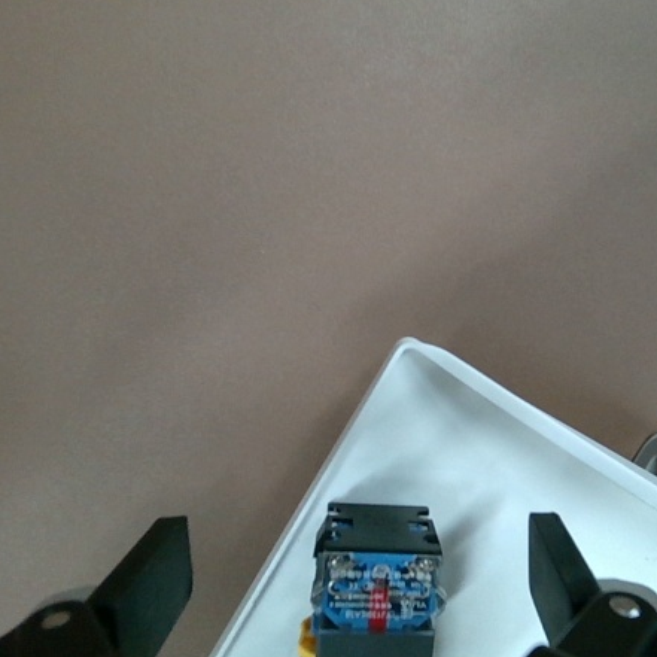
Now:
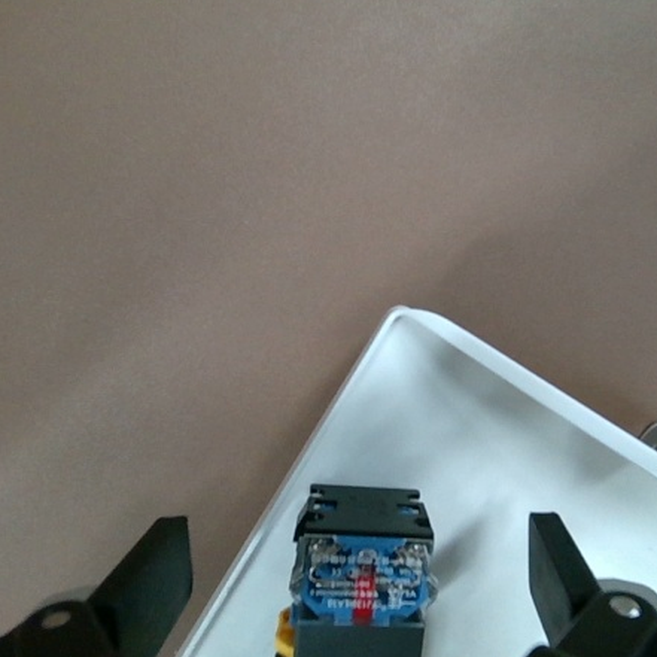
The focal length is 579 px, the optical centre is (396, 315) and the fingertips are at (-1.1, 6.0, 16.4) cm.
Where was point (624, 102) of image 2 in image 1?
[618, 111]
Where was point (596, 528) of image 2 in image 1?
[594, 539]
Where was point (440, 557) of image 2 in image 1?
[447, 570]
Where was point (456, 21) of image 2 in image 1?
[456, 34]
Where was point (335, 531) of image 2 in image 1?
[351, 549]
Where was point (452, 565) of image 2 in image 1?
[458, 576]
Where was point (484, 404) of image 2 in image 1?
[488, 428]
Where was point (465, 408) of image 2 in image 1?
[470, 432]
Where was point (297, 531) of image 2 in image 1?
[316, 547]
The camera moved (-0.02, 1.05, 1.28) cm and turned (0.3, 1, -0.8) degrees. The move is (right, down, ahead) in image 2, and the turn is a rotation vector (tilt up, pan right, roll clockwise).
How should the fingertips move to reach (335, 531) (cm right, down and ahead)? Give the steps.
Match in image 1: (351, 549)
Lens distortion: small
With the camera's turn undone = (351, 549) rotated by (-0.3, -1, 0.8) degrees = (337, 552)
Shift in y = 552 − 531 = 21 px
Pixels from centre = 552 − 315 = 237 px
Depth = (focal length × move down − pixels from centre × move ahead) / shift = (579 × 1.05 − 237 × 1.28) / 21 = (607.95 − 303.36) / 21 = 304.59 / 21 = 14.5 cm
Right of the camera = (x − centre x) × depth / focal length = (335 − 396) × 14.5 / 579 = -1.5 cm
Down from the camera = (y − centre y) × depth / focal length = (531 − 315) × 14.5 / 579 = 5.4 cm
From the fingertips = (right, down, depth) − fingertips = (-1.5, 5.4, 14.5) − (-1.1, 6.0, 16.4) = (-0.4, -0.6, -1.9) cm
Between the fingers? yes
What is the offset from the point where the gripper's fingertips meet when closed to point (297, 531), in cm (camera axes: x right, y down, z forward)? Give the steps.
Match in image 1: (316, 547)
Lens distortion: small
With the camera's turn undone = (316, 547) rotated by (-0.3, -1, 0.8) degrees = (302, 550)
Shift in y = 550 − 531 = 19 px
Pixels from centre = 550 − 315 = 235 px
Depth = (focal length × move down − pixels from centre × move ahead) / shift = (579 × 1.05 − 235 × 1.28) / 19 = (607.95 − 300.8) / 19 = 307.15 / 19 = 16.2 cm
Right of the camera = (x − centre x) × depth / focal length = (297 − 396) × 16.2 / 579 = -2.8 cm
Down from the camera = (y − centre y) × depth / focal length = (531 − 315) × 16.2 / 579 = 6.0 cm
From the fingertips = (right, down, depth) − fingertips = (-2.8, 6.0, 16.2) − (-1.1, 6.0, 16.4) = (-1.7, 0.0, -0.2) cm
Between the fingers? yes
